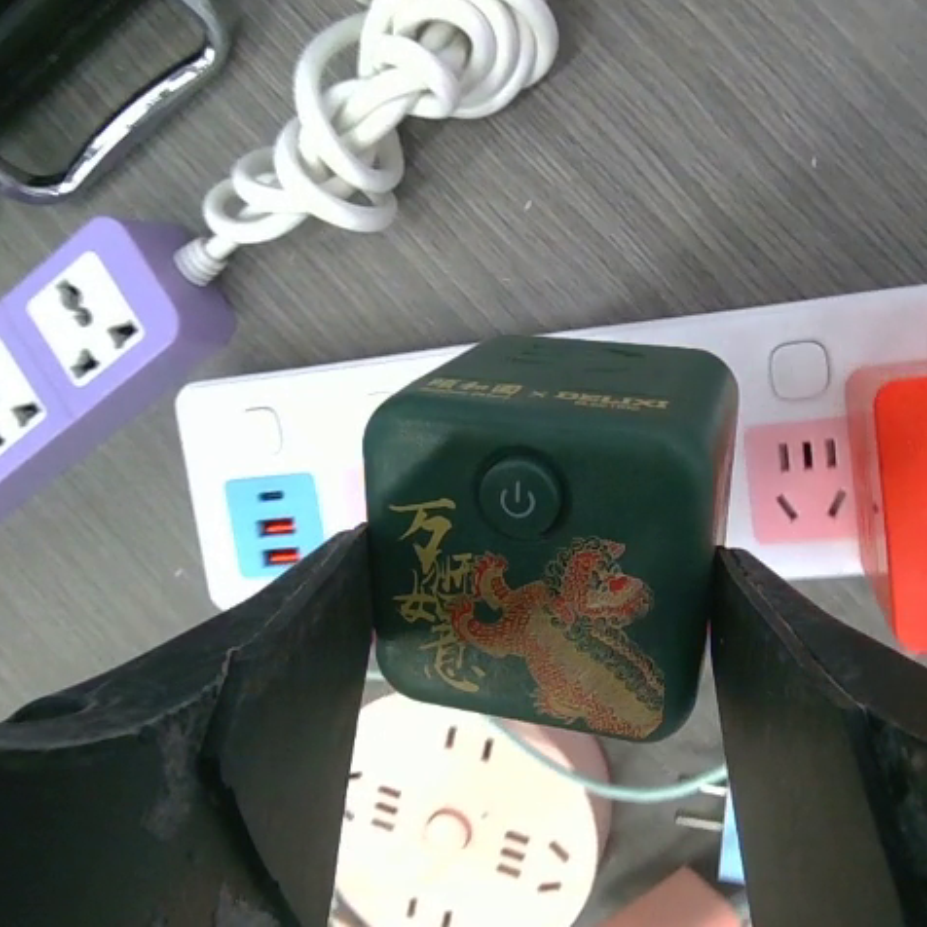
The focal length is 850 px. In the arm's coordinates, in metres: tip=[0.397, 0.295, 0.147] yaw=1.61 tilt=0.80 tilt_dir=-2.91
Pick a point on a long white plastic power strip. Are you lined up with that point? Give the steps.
Long white plastic power strip: pixel (267, 425)
Going straight down, the gripper lands at: (544, 557)
Offset right in the image: about -0.112 m
Offset up in the image: about 0.016 m
Image right, in the arm's axes = (cos(yaw), sin(yaw)) = (cos(1.61), sin(1.61)) = (-0.039, 0.999)
Image up, in the arm's axes = (-sin(yaw), cos(yaw)) = (-0.999, -0.039)
Move = offset right * image right + offset up * image up = -0.112 * (-0.039, 0.999) + 0.016 * (-0.999, -0.039) = (-0.012, -0.113) m
New position = tip + move = (0.397, 0.295) + (-0.012, -0.113) = (0.385, 0.182) m
Distance to move = sqrt((-0.012)^2 + (-0.113)^2) = 0.114 m
Lined up (within 0.02 m)? 0.114 >= 0.02, so no
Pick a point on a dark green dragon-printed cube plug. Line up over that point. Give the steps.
Dark green dragon-printed cube plug: pixel (548, 450)
Going straight down, the gripper lands at: (544, 557)
Offset right in the image: about 0.006 m
Offset up in the image: about 0.021 m
Image right, in the arm's axes = (cos(yaw), sin(yaw)) = (cos(1.61), sin(1.61)) = (-0.039, 0.999)
Image up, in the arm's axes = (-sin(yaw), cos(yaw)) = (-0.999, -0.039)
Move = offset right * image right + offset up * image up = 0.006 * (-0.039, 0.999) + 0.021 * (-0.999, -0.039) = (-0.021, 0.005) m
New position = tip + move = (0.397, 0.295) + (-0.021, 0.005) = (0.376, 0.300) m
Distance to move = sqrt((-0.021)^2 + 0.005^2) = 0.022 m
Lined up before the move (within 0.02 m)? 0.022 >= 0.02, so no
